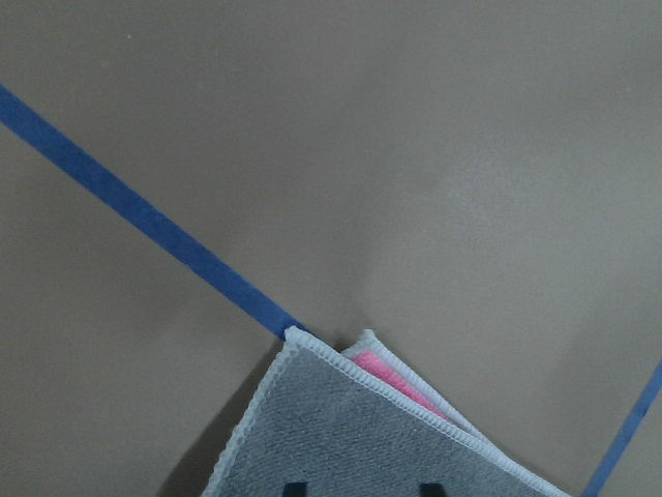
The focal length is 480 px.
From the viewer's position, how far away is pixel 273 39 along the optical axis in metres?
0.192

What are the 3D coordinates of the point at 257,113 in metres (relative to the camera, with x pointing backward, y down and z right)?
(-0.192, -0.055, -0.030)

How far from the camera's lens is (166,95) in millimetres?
181

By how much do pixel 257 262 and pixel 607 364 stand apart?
0.192m

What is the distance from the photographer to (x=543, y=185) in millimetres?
234

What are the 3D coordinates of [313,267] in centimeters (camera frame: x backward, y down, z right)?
(-20.2, 0.7, -0.7)

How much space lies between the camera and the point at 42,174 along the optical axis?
0.561 ft

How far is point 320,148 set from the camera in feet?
0.657

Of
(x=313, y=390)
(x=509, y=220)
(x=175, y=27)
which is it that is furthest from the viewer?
(x=509, y=220)

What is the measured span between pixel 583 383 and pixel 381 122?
0.170 meters

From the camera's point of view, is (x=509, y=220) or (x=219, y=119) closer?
(x=219, y=119)

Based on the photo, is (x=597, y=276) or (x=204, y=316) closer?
(x=204, y=316)

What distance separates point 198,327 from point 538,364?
0.165 meters

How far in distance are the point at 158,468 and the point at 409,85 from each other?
0.189 metres

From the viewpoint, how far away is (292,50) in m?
0.195

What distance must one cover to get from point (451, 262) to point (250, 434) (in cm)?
11.5

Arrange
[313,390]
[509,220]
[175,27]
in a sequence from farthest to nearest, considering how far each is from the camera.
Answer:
[509,220] > [313,390] > [175,27]

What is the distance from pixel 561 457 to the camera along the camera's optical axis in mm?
245

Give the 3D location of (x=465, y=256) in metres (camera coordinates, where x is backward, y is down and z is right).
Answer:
(-0.223, 0.003, 0.063)

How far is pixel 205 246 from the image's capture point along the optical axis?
189 millimetres

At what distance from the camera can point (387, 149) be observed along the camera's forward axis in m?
0.209

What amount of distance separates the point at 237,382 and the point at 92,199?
90mm
